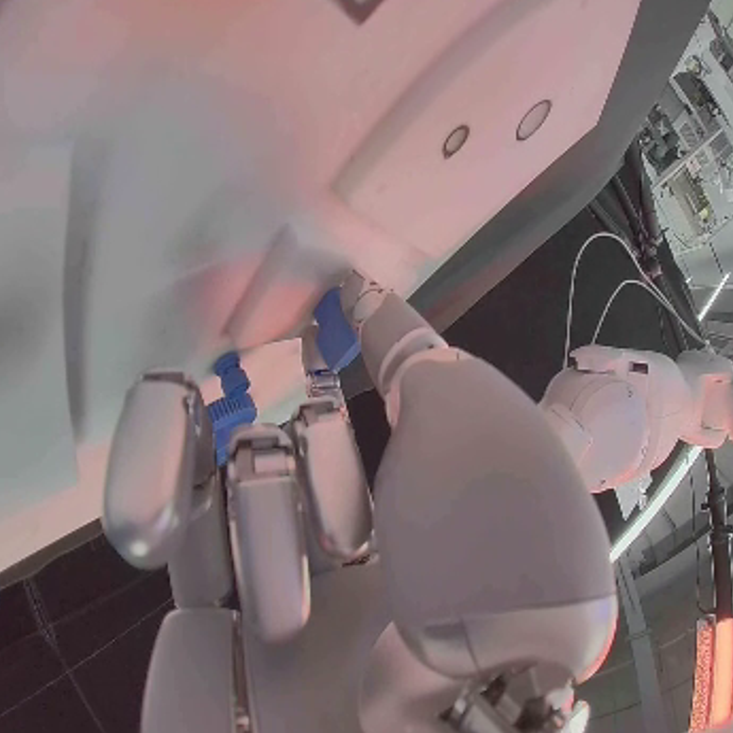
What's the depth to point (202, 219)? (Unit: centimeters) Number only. 6.8
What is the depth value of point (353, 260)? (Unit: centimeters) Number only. 13.3
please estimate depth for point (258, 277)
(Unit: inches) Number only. 4.0
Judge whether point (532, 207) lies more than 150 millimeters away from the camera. yes
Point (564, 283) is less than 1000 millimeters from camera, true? yes
